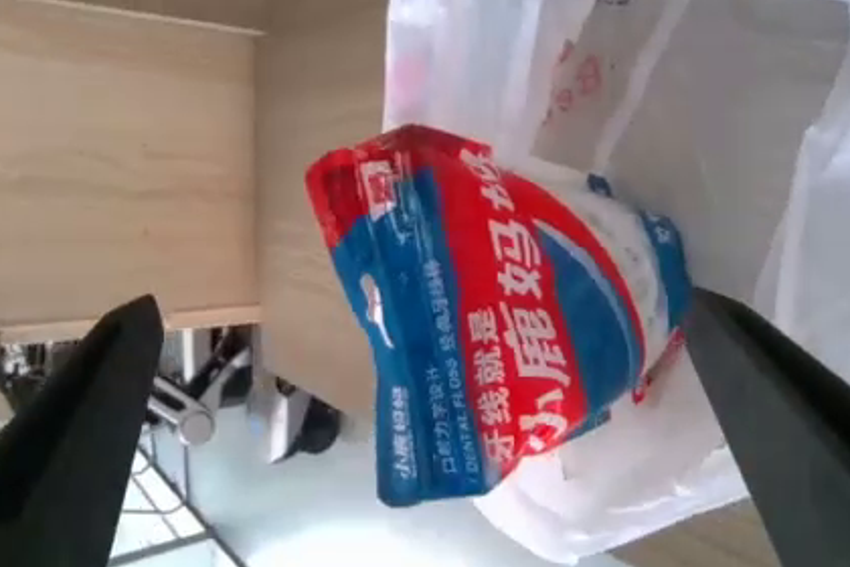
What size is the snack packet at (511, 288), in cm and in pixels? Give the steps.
Physical span ≈ 13.3 cm
Edges: (477, 142), (548, 448)
Span in the image = sqrt((548 - 477)^2 + (448 - 142)^2) = 314 px
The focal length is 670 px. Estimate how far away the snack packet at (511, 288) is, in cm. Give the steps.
Distance from the camera = focal length * physical span / span in the image = 670 * 13.3 / 314 = 28.4 cm
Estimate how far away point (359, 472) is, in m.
1.977
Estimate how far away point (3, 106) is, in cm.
53.1
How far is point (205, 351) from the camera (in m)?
2.151
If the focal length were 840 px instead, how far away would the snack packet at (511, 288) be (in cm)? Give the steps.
Distance from the camera = focal length * physical span / span in the image = 840 * 13.3 / 314 = 35.6 cm
